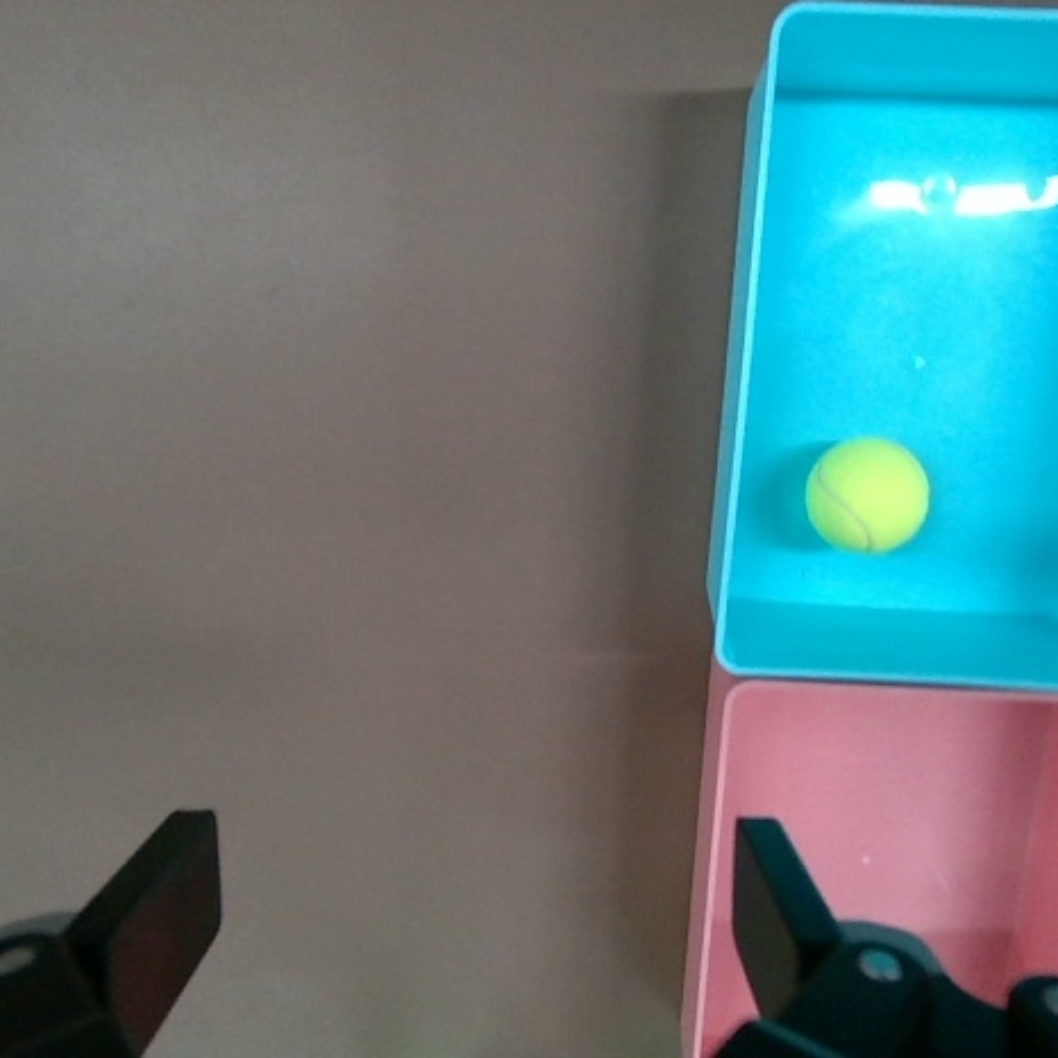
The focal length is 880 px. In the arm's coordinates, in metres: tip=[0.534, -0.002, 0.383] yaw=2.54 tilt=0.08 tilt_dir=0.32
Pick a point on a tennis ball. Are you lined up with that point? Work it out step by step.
Tennis ball: at (866, 484)
Spot straight below the gripper: (548, 501)
Offset right in the image: about 0.172 m
Offset up in the image: about 0.018 m
Image right, in the arm's axes = (cos(yaw), sin(yaw)) = (cos(2.54), sin(2.54)) = (-0.824, 0.566)
Image up, in the arm's axes = (-sin(yaw), cos(yaw)) = (-0.566, -0.824)
Move = offset right * image right + offset up * image up = 0.172 * (-0.824, 0.566) + 0.018 * (-0.566, -0.824) = (-0.152, 0.083) m
Goal = tip + move = (0.534, -0.002) + (-0.152, 0.083) = (0.382, 0.081) m
Length of the move = sqrt((-0.152)^2 + 0.083^2) = 0.173 m
Lined up (within 0.02 m)? 0.173 >= 0.02, so no
